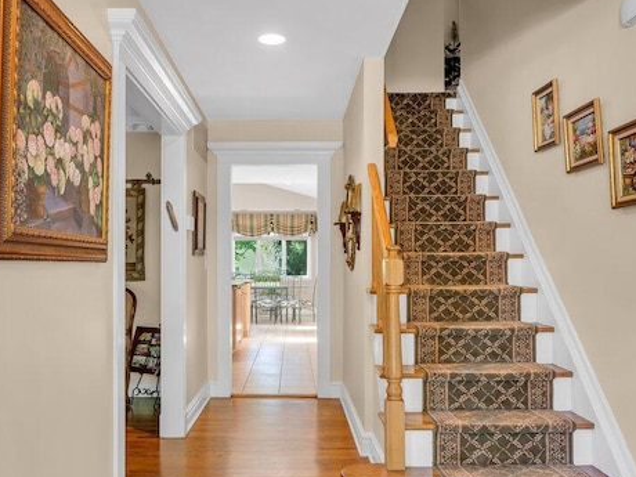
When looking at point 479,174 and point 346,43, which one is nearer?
point 346,43

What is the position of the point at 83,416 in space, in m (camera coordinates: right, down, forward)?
(-0.82, 0.62, 2.05)

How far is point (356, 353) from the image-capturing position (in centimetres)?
400

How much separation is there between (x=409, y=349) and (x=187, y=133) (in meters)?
2.11

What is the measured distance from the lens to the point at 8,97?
145 cm

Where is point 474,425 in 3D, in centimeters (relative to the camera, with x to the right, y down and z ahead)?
(72, 85, 276)

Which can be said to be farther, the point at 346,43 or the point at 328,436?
the point at 328,436

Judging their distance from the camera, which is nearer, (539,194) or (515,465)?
(515,465)

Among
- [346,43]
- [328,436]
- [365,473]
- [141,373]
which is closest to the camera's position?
[365,473]

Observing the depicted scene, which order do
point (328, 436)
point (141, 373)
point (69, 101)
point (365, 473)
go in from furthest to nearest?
point (141, 373)
point (328, 436)
point (365, 473)
point (69, 101)

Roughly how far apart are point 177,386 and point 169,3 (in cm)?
232

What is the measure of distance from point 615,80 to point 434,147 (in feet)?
6.82

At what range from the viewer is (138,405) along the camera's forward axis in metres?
4.74

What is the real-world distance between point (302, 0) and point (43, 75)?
1487 mm

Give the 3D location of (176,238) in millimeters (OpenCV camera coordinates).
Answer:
(-929, 0, 3911)

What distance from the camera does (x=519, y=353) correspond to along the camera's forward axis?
326 centimetres

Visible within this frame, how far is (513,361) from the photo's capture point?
3.26 metres

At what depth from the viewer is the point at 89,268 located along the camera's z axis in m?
2.10

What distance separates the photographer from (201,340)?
15.5 ft

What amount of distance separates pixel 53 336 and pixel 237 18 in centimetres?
188

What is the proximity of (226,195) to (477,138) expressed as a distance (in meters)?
2.09

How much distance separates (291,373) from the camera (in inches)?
241

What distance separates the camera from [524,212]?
3.78 metres
